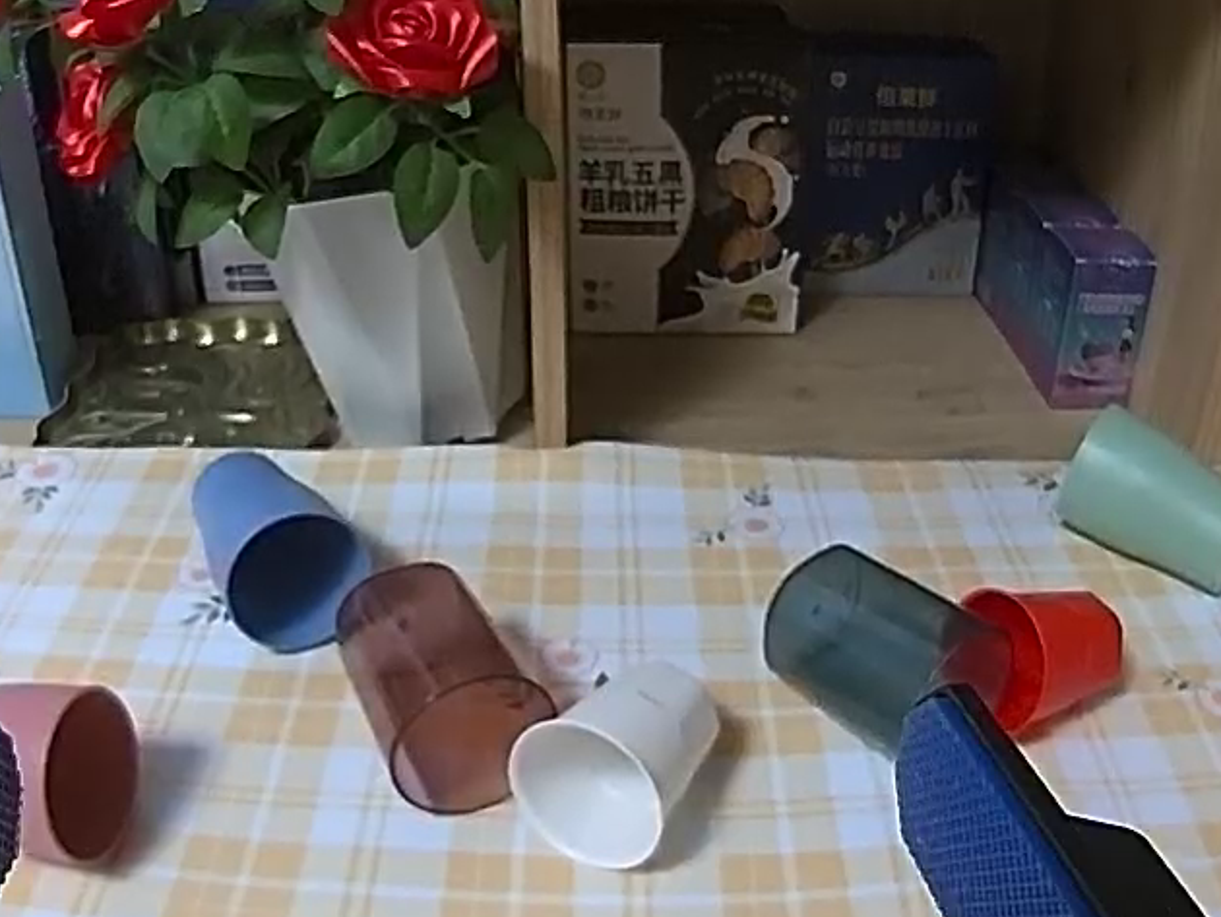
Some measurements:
**Suppose a light puff of air blows the red cup located at <1053, 652> slightly toward the camera's left. Do the red cup located at <1053, 652> and the white cup located at <601, 774> end up further apart or closer together?
[A] further apart [B] closer together**
B

**If someone blew on the white vase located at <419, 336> from the side facing away from the middle of the photo, which way would it drift in the image, right or left?
[A] left [B] right**
B

**If a laser dot intended for the white vase fell on the red cup located at <1053, 652>, would the dot be off to the right or left of where it should be?
[A] left [B] right**
B

**To make 'the white cup located at <601, 774> is ___ the camera than the white vase' true, which would you put in the blank, closer to or farther from?
[A] closer to [B] farther from**
A

**With two side-by-side cameras at this spot, which would have the smaller pixel offset between views: the white cup located at <601, 774> or the white vase?
[A] the white cup [B] the white vase**
B

